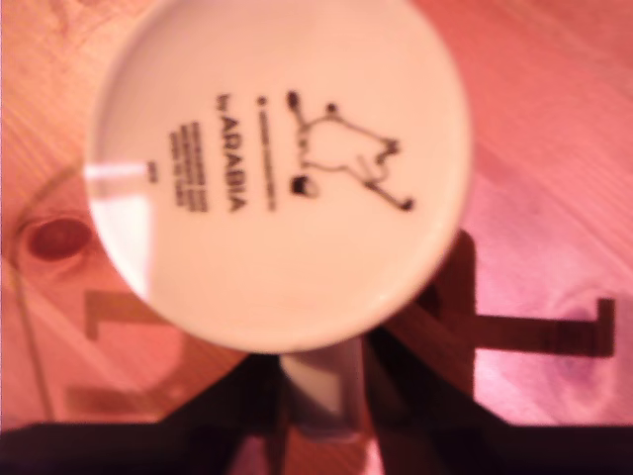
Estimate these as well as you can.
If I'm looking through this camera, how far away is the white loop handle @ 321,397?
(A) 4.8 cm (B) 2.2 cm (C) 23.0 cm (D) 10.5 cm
(D)

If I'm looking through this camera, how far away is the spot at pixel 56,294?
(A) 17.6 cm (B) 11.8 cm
(A)

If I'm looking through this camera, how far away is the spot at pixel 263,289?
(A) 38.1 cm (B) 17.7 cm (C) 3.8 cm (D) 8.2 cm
(D)

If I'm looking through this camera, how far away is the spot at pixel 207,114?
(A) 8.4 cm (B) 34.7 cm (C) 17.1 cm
(A)

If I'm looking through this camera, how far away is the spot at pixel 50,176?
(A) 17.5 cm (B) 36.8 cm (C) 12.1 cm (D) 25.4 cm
(A)

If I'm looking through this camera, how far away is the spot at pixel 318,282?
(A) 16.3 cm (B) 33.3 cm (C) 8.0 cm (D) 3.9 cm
(C)

